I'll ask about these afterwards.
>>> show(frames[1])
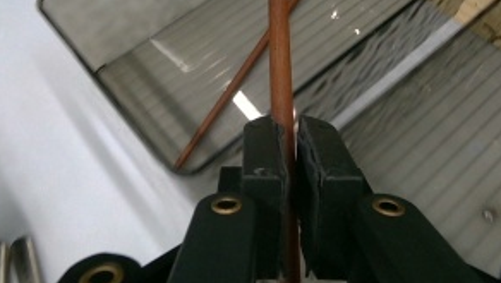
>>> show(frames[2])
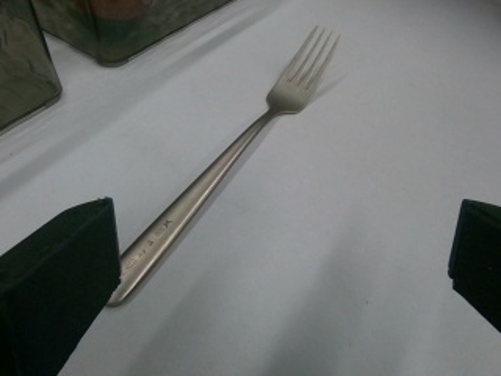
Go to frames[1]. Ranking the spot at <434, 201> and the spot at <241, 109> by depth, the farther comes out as the spot at <241, 109>.
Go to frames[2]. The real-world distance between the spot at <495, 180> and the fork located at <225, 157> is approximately 148 millimeters.
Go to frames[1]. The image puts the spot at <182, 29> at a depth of 294 millimeters.
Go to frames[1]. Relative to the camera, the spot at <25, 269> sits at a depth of 220 millimeters.
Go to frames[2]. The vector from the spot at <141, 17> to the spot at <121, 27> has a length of 15 millimeters.
